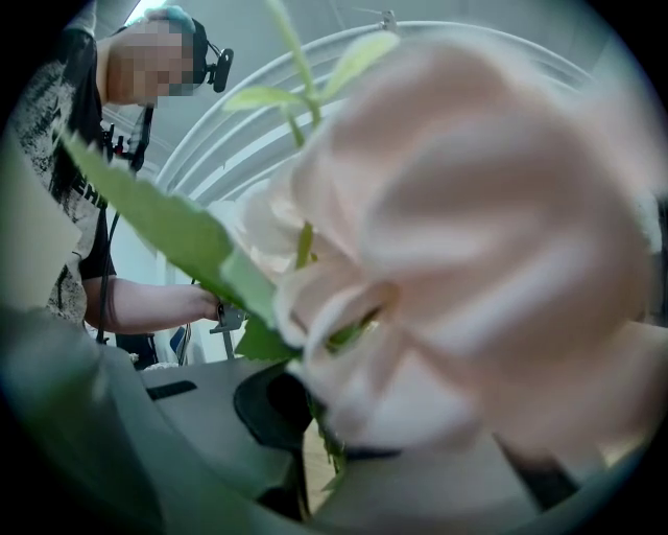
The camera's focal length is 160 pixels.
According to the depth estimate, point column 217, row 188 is 44 in from the camera.
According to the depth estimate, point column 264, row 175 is 40 in from the camera.
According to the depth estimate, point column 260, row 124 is 27 in from the camera.
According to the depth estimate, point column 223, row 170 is 38 in from the camera.
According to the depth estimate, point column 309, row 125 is 31 in from the camera.
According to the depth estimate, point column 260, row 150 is 35 in from the camera.
